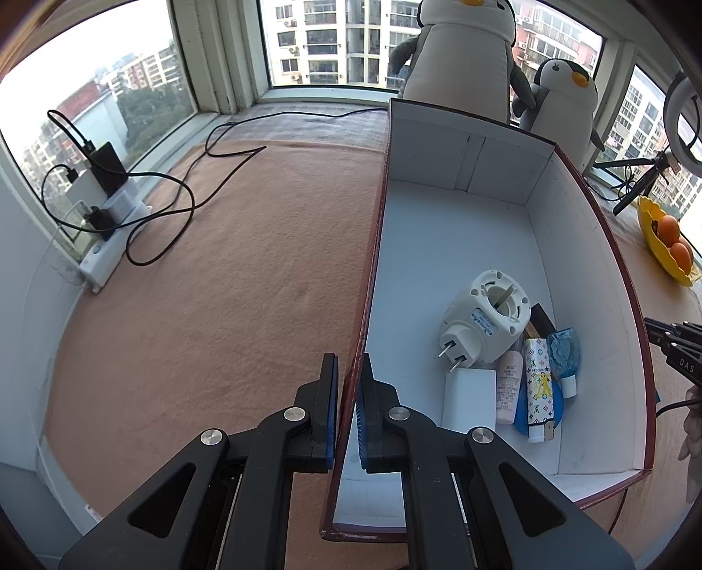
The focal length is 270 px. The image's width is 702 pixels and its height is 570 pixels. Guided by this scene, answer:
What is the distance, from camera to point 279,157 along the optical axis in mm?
327

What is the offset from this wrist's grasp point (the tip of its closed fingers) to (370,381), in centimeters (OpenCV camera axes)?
(0.9, -0.2, -3.6)

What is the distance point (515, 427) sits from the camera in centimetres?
15.3

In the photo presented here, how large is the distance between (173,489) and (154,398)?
175 mm

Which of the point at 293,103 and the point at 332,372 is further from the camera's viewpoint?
the point at 293,103

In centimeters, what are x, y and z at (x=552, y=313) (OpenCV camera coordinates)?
(20.0, 2.1, 20.5)

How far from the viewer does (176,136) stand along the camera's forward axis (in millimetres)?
360

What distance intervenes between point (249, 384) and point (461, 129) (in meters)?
0.30

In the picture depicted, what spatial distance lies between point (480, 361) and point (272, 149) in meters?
0.36

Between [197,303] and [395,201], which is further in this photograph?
[395,201]

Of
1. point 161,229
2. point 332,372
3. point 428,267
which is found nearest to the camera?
point 332,372

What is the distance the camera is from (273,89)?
0.45 metres

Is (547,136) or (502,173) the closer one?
(502,173)

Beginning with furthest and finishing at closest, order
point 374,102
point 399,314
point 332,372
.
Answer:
point 374,102
point 399,314
point 332,372

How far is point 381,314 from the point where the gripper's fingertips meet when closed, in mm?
85

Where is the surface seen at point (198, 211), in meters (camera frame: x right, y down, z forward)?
(-0.177, -0.097, 0.279)

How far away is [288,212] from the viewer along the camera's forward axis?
270mm

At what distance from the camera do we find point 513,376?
0.526 feet

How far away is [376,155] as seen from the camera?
0.32 meters

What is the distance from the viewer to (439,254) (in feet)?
0.78

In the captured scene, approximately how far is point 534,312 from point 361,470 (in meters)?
0.19

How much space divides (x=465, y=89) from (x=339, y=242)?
28.0 centimetres

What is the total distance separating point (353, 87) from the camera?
0.42 m

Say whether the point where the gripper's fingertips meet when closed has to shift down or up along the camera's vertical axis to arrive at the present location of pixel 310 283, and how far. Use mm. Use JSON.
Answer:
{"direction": "up", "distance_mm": 42}

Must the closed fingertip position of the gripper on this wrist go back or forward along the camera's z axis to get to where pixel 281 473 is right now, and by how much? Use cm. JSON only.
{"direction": "back", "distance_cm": 7.5}

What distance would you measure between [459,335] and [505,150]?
0.21 m

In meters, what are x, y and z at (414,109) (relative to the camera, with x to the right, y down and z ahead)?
(0.067, -0.178, 0.214)
